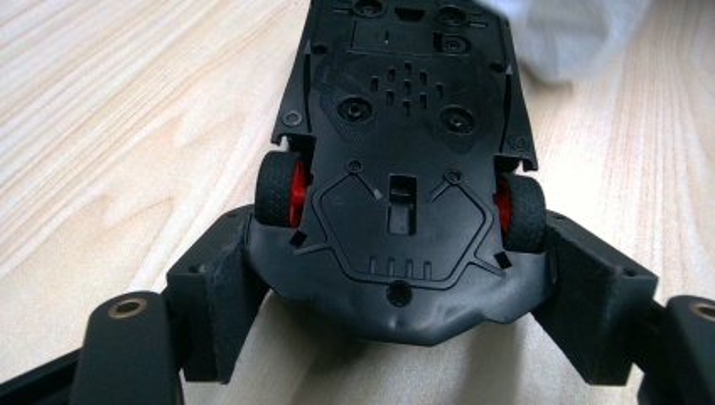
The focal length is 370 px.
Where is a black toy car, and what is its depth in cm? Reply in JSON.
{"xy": [395, 226], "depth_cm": 7.5}
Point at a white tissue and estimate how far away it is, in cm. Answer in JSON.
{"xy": [569, 32], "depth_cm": 13.8}
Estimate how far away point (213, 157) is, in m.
0.134
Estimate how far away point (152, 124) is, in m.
0.141
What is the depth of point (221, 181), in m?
0.128
